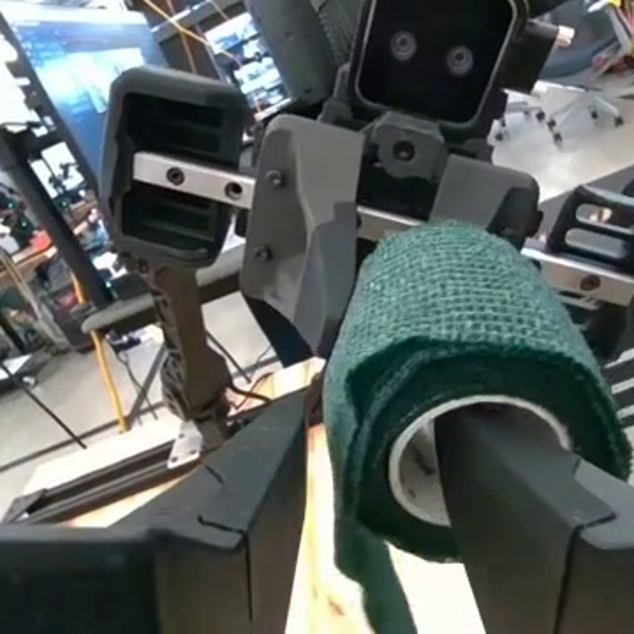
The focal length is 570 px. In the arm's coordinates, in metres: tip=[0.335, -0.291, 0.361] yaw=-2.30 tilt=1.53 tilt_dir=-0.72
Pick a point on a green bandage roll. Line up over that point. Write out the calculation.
Green bandage roll: pixel (471, 397)
Spot straight below the gripper: (376, 421)
Offset right in the picture ~ 0.017 m
Offset up in the picture ~ -0.014 m (measured in the arm's xy plane; from this camera angle, the point appears above the landing spot)
Picture right, in the arm's axes = (cos(yaw), sin(yaw)) = (cos(-2.30), sin(-2.30)) = (-0.666, -0.746)
Picture up, in the arm's axes = (-sin(yaw), cos(yaw)) = (0.746, -0.666)
Move = offset right * picture right + offset up * picture up = 0.017 * (-0.666, -0.746) + (-0.014) * (0.746, -0.666) = (-0.022, -0.003) m
Target = tip + move = (0.335, -0.291) + (-0.022, -0.003) = (0.313, -0.294) m
Distance to move = sqrt((-0.022)**2 + (-0.003)**2) = 0.022 m
Lined up before the move (within 0.02 m)? 0.022 >= 0.02, so no
